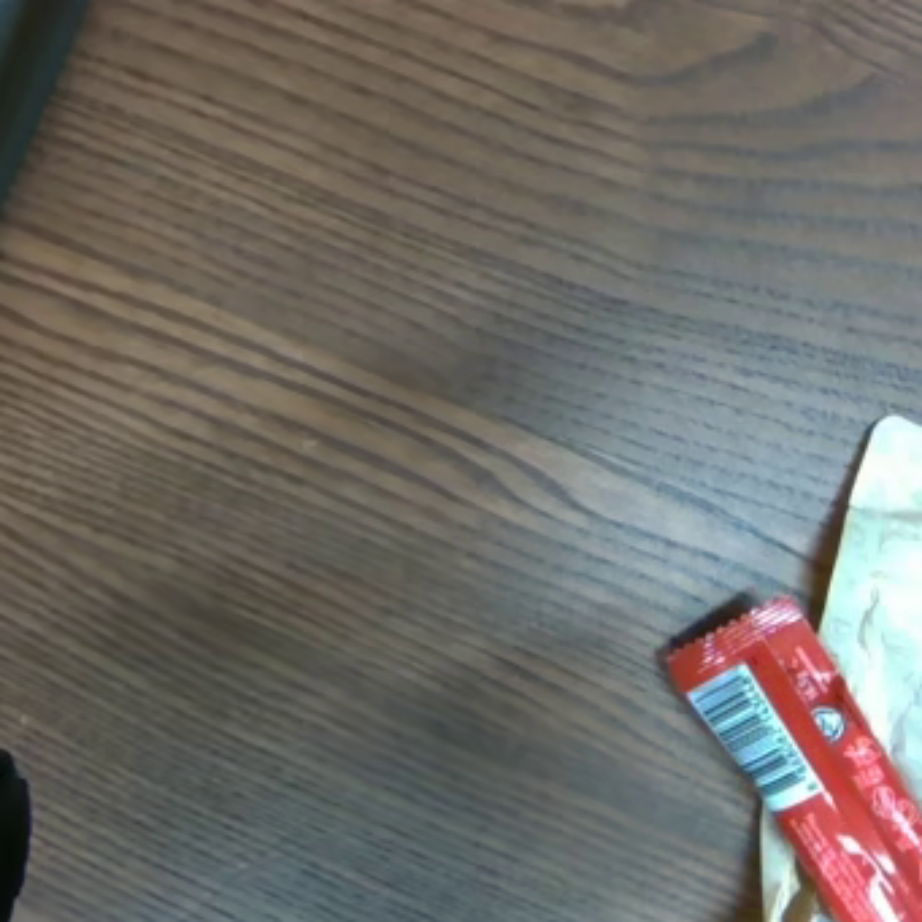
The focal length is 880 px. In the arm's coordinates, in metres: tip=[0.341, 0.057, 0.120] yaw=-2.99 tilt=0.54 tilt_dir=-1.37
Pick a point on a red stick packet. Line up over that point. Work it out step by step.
Red stick packet: at (755, 674)
Where the gripper would land: (489, 664)
Error right in the image: about 0.063 m
Error up in the image: about 0.000 m
Image right, in the arm's axes = (cos(yaw), sin(yaw)) = (cos(-2.99), sin(-2.99)) = (-0.989, -0.151)
Image up, in the arm's axes = (-sin(yaw), cos(yaw)) = (0.151, -0.989)
Move = error right * image right + error up * image up = 0.063 * (-0.989, -0.151) + 0.000 * (0.151, -0.989) = (-0.062, -0.010) m
Target = tip + move = (0.341, 0.057) + (-0.062, -0.010) = (0.279, 0.047) m
Distance to move = sqrt((-0.062)^2 + (-0.010)^2) = 0.063 m
Already lined up (within 0.02 m)? 0.063 >= 0.02, so no
